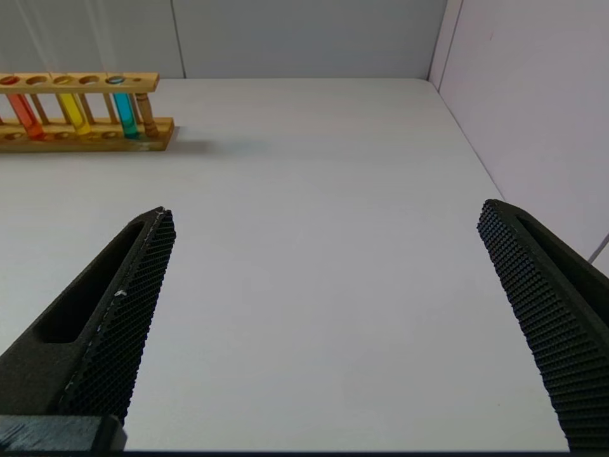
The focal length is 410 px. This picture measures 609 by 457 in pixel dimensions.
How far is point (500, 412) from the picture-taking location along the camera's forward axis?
0.894ft

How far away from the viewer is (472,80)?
0.581 m

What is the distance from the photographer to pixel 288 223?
1.373 ft

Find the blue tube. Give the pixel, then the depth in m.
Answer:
(124,115), 0.502 m

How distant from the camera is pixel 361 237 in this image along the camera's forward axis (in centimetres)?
40.8

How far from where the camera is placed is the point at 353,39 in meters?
0.704

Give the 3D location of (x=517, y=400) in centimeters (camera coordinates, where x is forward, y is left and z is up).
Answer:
(28.2, -14.5, -11.7)

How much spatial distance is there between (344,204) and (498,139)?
8.39 inches

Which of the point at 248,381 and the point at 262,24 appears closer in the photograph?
the point at 248,381

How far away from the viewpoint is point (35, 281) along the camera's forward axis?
1.059 feet

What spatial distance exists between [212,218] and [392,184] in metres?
0.212

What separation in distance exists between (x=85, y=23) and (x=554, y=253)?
0.754 metres

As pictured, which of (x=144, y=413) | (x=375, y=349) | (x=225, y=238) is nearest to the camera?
(x=144, y=413)

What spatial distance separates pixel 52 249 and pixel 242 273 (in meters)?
0.170

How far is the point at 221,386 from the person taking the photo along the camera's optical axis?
0.862 feet

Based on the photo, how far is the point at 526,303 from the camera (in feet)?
0.332

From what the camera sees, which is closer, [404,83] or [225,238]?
[225,238]

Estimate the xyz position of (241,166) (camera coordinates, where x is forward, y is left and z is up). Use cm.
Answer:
(50.3, 7.7, 7.5)
